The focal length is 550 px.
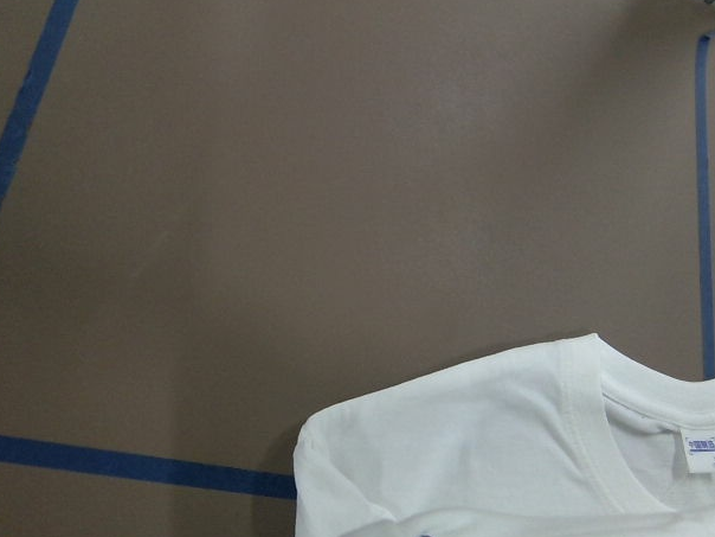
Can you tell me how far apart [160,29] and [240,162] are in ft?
0.265

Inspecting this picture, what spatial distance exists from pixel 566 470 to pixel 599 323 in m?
0.087

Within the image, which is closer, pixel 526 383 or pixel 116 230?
pixel 116 230

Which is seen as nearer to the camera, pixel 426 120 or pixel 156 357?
pixel 156 357

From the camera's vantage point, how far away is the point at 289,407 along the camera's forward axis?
0.255 metres

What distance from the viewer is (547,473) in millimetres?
279

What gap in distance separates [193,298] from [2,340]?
77 millimetres

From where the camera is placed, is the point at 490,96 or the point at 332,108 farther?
the point at 490,96

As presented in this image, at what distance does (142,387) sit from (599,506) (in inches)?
9.24

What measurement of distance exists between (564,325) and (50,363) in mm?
258

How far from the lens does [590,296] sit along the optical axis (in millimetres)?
320

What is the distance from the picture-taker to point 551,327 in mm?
307

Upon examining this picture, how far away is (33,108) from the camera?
254mm

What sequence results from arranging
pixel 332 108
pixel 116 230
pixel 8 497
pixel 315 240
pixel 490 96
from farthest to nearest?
pixel 490 96, pixel 332 108, pixel 315 240, pixel 116 230, pixel 8 497

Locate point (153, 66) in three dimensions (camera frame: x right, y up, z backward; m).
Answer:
(-0.102, 0.100, -0.276)

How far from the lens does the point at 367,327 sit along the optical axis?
275 mm

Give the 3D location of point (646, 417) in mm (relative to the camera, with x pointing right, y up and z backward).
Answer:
(162, -84, -306)

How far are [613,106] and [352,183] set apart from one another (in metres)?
0.196

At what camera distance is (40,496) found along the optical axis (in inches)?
8.62

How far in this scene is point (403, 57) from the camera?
0.322 meters

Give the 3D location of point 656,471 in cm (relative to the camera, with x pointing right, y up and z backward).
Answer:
(16.5, -11.2, -30.0)

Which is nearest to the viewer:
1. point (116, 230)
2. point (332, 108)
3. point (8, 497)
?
point (8, 497)

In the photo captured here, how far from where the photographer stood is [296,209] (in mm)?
280
